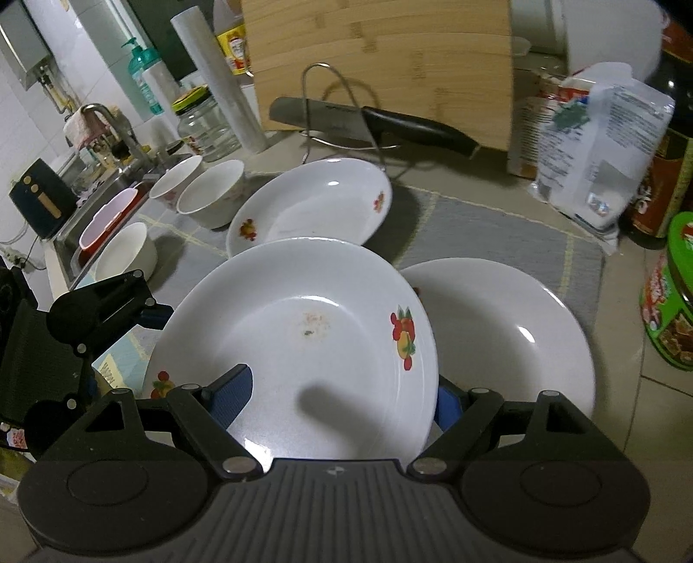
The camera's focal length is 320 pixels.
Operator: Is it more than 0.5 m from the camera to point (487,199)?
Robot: no
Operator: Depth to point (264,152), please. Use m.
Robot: about 0.518 m
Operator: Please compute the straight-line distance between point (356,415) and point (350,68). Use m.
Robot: about 0.349 m
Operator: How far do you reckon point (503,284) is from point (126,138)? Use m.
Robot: about 0.939 m
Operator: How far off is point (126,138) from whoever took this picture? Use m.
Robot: about 0.671 m
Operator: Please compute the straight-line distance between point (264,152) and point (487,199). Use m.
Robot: about 0.391 m
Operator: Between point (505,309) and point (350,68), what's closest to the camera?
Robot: point (505,309)
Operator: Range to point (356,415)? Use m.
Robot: about 0.144 m
